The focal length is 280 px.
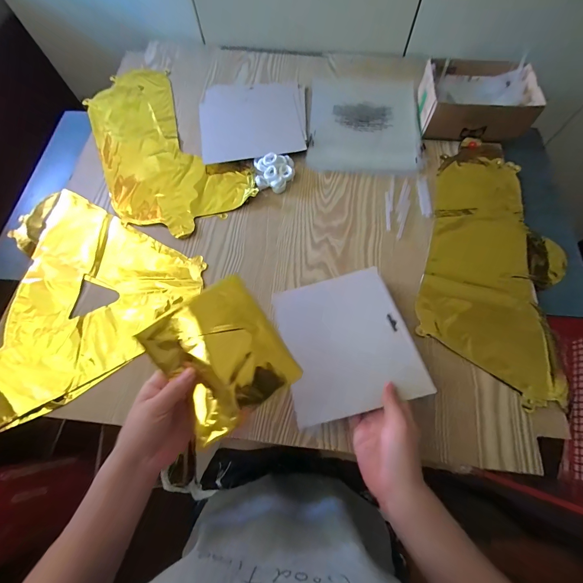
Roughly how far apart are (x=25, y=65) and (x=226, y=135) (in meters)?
0.830

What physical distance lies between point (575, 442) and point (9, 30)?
1.840 meters

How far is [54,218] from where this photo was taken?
1.675ft

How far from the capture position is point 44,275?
45.9 centimetres

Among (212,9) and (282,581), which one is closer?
(282,581)

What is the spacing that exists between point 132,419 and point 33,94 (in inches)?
46.56

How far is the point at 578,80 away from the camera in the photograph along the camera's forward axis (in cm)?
72.5

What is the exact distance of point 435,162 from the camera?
1.752 feet

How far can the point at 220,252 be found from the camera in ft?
1.537

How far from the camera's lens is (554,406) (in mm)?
370

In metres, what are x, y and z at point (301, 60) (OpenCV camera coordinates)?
(0.024, -0.534, 0.657)

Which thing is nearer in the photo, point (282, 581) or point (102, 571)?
point (282, 581)

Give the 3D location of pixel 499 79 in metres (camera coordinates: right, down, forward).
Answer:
(0.395, -0.403, 0.538)

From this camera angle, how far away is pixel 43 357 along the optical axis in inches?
16.10

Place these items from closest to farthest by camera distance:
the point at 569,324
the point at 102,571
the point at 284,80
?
the point at 102,571
the point at 284,80
the point at 569,324

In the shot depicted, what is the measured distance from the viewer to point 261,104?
1.869ft

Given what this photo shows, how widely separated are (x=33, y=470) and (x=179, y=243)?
885 millimetres

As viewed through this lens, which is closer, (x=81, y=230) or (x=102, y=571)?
(x=102, y=571)

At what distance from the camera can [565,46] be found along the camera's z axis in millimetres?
731

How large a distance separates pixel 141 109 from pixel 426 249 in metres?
0.641

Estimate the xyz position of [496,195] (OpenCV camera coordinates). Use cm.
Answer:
(35.7, -16.7, 49.5)

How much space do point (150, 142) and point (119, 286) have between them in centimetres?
30.8

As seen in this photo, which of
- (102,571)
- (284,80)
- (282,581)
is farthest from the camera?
(284,80)
